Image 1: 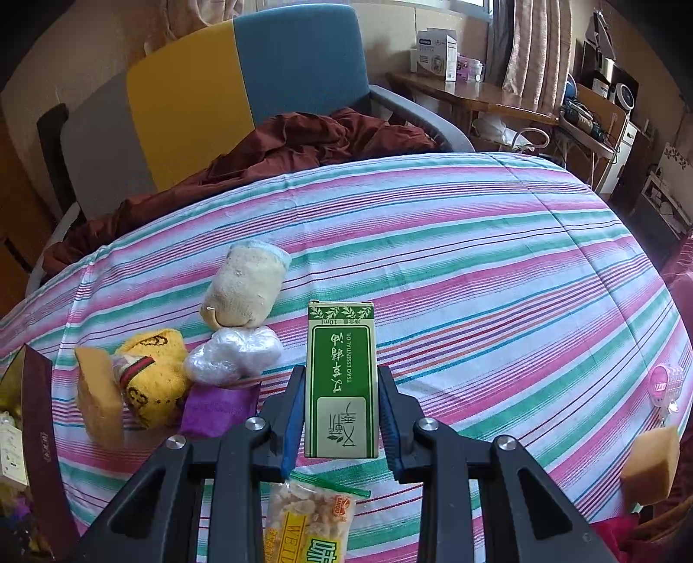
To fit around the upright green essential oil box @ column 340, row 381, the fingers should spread 2.9 centimetres.
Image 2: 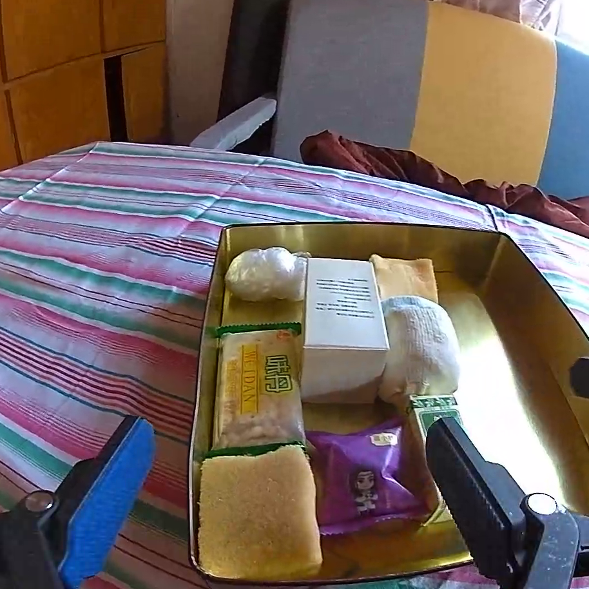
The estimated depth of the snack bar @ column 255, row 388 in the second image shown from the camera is 24.0 centimetres.
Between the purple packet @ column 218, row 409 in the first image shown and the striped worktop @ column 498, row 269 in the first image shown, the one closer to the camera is the purple packet.
